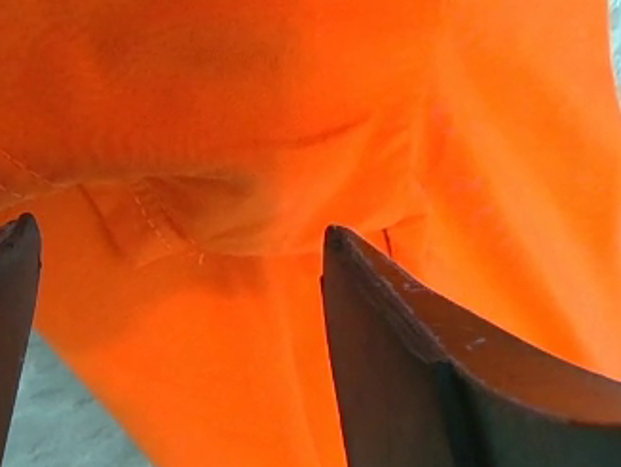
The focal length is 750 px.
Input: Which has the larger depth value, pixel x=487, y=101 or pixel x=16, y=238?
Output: pixel x=487, y=101
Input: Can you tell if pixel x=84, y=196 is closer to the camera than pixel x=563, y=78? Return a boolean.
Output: True
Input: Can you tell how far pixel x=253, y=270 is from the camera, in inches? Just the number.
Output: 8.8
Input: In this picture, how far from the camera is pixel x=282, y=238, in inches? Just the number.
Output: 7.8
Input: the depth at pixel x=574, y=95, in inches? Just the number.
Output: 9.5
